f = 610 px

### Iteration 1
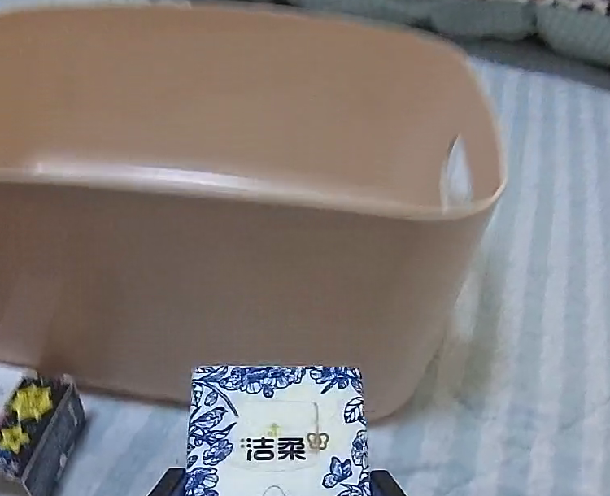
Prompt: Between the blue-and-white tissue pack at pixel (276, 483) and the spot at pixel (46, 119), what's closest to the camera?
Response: The blue-and-white tissue pack at pixel (276, 483).


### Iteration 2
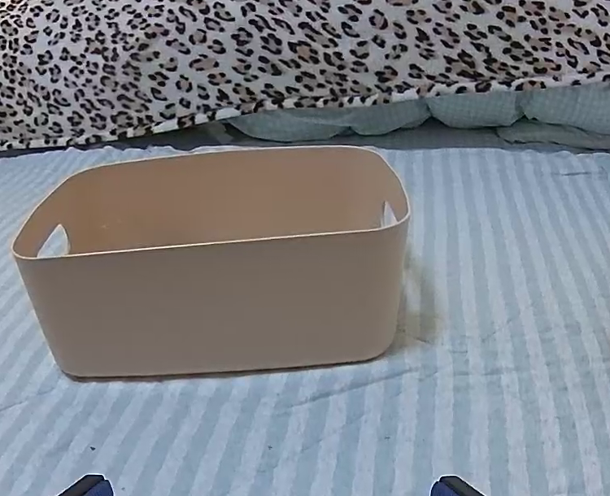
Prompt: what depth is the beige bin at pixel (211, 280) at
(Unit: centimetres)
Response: 40.2cm.

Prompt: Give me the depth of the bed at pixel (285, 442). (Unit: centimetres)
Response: 38.1cm.

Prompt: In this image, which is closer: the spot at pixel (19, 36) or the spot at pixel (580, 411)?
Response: The spot at pixel (580, 411).

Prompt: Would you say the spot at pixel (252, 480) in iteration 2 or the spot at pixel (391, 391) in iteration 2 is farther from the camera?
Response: The spot at pixel (391, 391) in iteration 2.

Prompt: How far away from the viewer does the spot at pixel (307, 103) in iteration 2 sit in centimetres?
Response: 87.2cm.

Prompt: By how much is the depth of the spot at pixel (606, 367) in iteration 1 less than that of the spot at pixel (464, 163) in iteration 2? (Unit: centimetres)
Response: 51.0cm.

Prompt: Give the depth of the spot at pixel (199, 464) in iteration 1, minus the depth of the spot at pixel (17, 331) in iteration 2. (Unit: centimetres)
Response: -38.5cm.

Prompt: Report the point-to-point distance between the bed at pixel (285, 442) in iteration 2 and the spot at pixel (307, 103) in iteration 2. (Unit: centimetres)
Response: 59.6cm.

